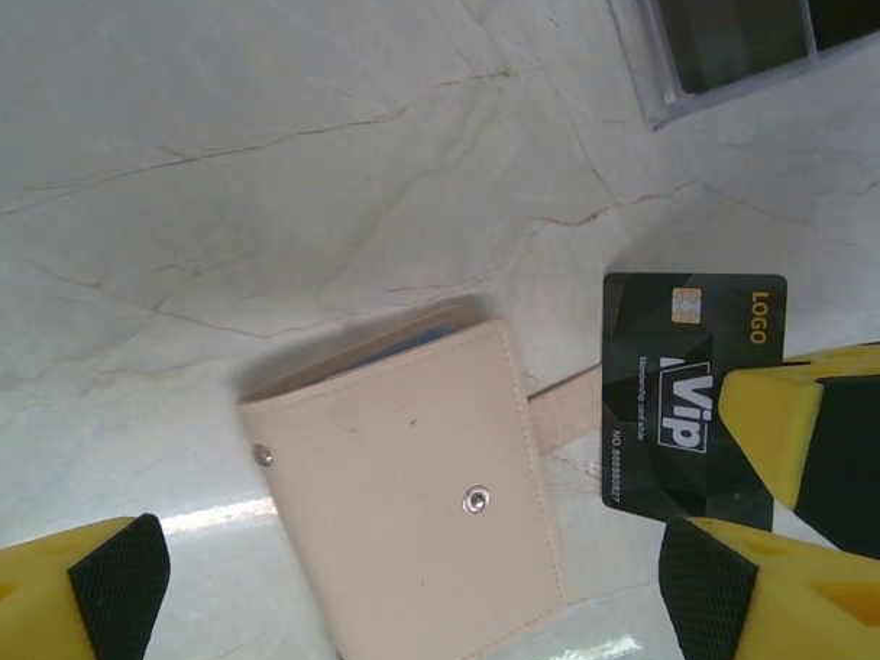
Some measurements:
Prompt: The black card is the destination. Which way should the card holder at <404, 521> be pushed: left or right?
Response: Right

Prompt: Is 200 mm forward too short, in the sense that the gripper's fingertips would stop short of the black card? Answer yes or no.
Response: No

